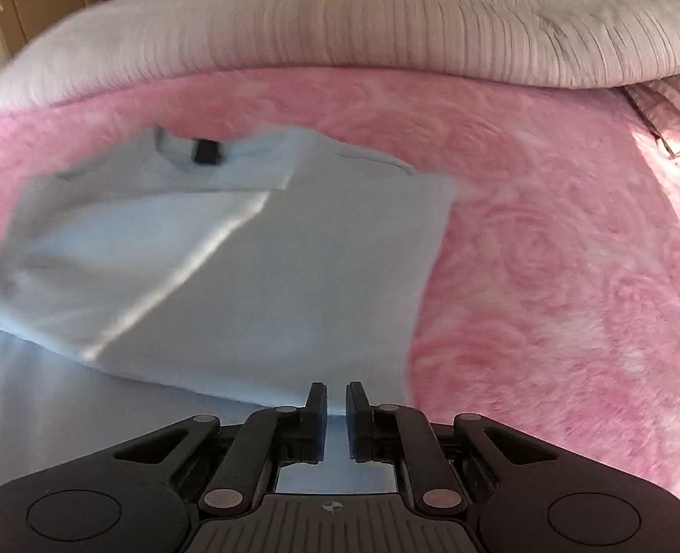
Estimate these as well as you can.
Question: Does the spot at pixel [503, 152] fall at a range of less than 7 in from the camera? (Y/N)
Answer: N

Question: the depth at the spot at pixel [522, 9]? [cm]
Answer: Roughly 43.6 cm

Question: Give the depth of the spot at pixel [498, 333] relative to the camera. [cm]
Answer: Roughly 22.1 cm

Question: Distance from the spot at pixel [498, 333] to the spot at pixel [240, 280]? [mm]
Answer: Roughly 173 mm

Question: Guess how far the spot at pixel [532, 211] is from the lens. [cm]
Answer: Roughly 29.3 cm

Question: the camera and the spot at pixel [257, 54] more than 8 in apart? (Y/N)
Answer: Y

